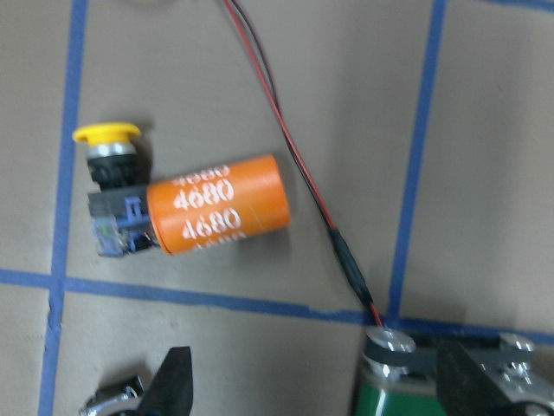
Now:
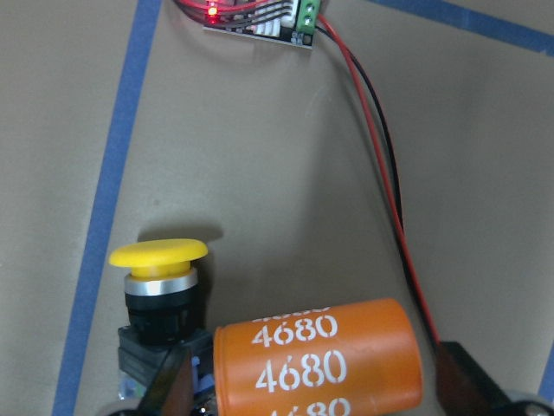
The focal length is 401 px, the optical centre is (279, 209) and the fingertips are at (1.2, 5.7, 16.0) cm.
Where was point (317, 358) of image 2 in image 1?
[217, 194]
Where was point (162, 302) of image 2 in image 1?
[110, 160]
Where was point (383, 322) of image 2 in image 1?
[262, 170]
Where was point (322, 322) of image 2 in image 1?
[220, 173]
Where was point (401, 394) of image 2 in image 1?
[275, 212]
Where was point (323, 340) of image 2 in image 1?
[220, 183]
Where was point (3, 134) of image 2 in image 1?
out of view
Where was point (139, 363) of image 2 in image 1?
[100, 203]
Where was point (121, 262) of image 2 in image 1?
[81, 134]
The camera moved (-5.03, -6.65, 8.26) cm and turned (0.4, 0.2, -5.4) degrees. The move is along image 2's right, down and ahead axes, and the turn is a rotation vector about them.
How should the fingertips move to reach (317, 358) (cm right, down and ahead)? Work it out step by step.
Match in image 1: (217, 194)
Lens distortion: small
Corrected for the turn = (217, 194) rotated by (-0.4, -0.2, 5.4) degrees = (217, 191)
Parallax in y = 191 - 358 = -167 px
Pixels from centre = 191 - 209 = -18 px
Depth = (focal length * move down - pixels from centre * move ahead) / parallax = (401 * (-6.65) - (-18) * 8.26) / (-167) = (-2666.65 - (-148.68)) / (-167) = -2517.97 / (-167) = 15.1 cm
Right of the camera = (x - centre x) * depth / focal length = (317 - 279) * 15.1 / 401 = 1.4 cm
Down from the camera = (y - centre y) * depth / focal length = (358 - 209) * 15.1 / 401 = 5.6 cm
From the fingertips = (right, down, depth) - fingertips = (1.4, 5.6, 15.1) - (1.2, 5.7, 16.0) = (0.2, -0.1, -0.9) cm
Between the fingers? yes
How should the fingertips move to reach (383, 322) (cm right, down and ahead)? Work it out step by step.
Match in image 1: (262, 170)
Lens distortion: small
Corrected for the turn = (262, 170) rotated by (-0.4, -0.2, 5.4) degrees = (264, 171)
Parallax in y = 171 - 322 = -151 px
Pixels from centre = 171 - 209 = -38 px
Depth = (focal length * move down - pixels from centre * move ahead) / parallax = (401 * (-6.65) - (-38) * 8.26) / (-151) = (-2666.65 - (-313.88)) / (-151) = -2352.77 / (-151) = 15.6 cm
Right of the camera = (x - centre x) * depth / focal length = (383 - 279) * 15.6 / 401 = 4.0 cm
Down from the camera = (y - centre y) * depth / focal length = (322 - 209) * 15.6 / 401 = 4.4 cm
From the fingertips = (right, down, depth) - fingertips = (4.0, 4.4, 15.6) - (1.2, 5.7, 16.0) = (2.8, -1.3, -0.4) cm
Between the fingers? maybe
